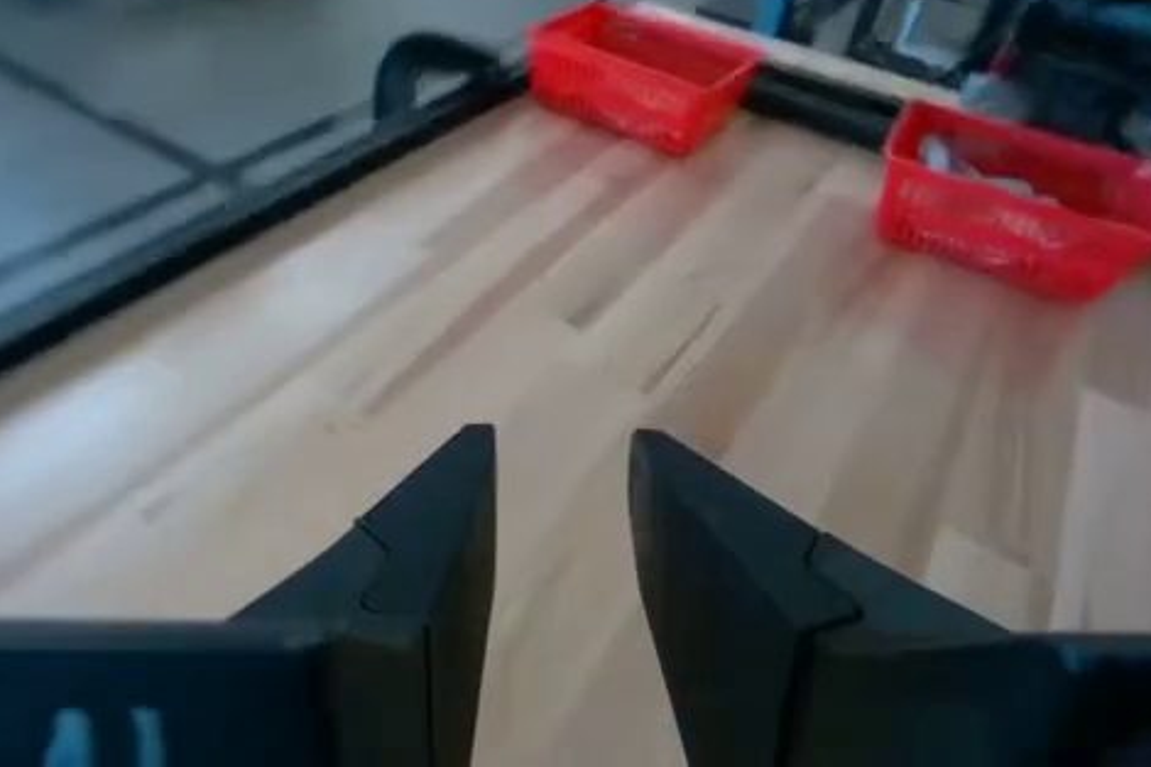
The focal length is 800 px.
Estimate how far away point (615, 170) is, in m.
0.549
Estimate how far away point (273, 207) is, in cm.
45.4
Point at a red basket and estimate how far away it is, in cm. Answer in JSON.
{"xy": [637, 72], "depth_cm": 55.6}
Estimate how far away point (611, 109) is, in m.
0.585
